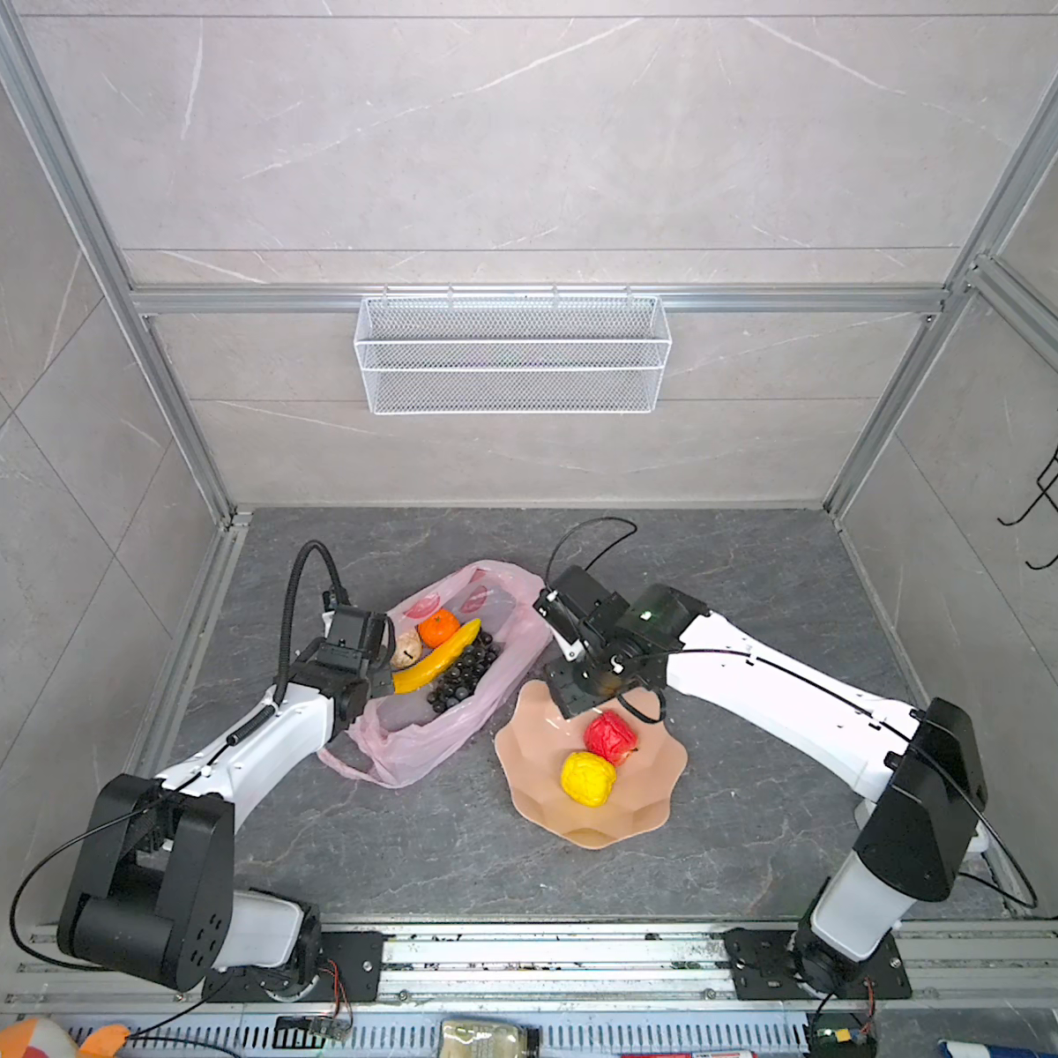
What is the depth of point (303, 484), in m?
1.234
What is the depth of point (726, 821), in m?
0.861
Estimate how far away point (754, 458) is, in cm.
118.5
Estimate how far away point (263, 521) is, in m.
1.222
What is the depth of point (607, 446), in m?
1.173
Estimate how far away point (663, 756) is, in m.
0.885
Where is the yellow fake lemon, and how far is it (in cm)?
(584, 774), 83.8 cm
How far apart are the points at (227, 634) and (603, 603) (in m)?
0.698
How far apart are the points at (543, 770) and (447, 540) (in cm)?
47.2
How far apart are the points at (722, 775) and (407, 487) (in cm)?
74.9
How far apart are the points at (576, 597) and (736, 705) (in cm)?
17.5
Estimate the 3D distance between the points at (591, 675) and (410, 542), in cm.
59.1
